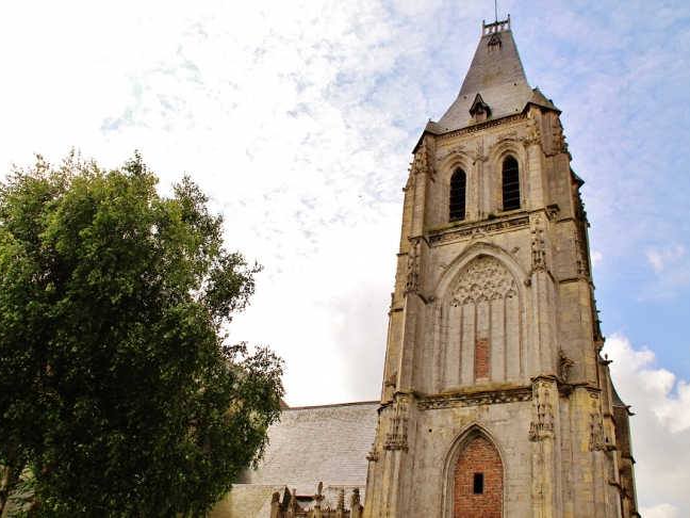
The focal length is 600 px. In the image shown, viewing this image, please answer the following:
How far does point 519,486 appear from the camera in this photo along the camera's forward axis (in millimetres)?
15711

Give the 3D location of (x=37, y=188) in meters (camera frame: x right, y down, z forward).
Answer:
(-7.56, -1.74, 14.68)

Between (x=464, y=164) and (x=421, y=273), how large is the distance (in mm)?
5668

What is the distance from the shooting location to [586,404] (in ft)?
52.6

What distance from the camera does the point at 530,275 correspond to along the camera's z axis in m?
18.6

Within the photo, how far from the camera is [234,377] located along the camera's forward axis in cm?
1622

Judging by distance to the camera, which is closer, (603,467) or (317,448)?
(603,467)

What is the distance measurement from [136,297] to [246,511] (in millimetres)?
13278

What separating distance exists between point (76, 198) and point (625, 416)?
22436mm

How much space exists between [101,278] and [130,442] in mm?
3685

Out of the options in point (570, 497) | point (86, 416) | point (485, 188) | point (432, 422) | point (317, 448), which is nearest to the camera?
point (86, 416)

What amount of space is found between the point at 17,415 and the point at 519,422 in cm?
1239

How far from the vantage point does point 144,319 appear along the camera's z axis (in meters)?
14.5

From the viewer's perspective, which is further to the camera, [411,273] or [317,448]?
[317,448]

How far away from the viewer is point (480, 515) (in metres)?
16.1

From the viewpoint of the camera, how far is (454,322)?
19890 millimetres

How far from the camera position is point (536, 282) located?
59.7 ft

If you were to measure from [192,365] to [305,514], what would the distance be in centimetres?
1149

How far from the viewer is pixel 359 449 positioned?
26328 mm

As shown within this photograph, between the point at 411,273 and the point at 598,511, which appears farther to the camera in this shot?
the point at 411,273

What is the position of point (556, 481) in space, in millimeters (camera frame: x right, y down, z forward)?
(5261, 5526, 14836)

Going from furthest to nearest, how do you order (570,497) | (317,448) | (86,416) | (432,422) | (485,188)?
(317,448) → (485,188) → (432,422) → (570,497) → (86,416)

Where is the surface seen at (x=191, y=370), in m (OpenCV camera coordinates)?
(-3.65, 2.64, 14.14)
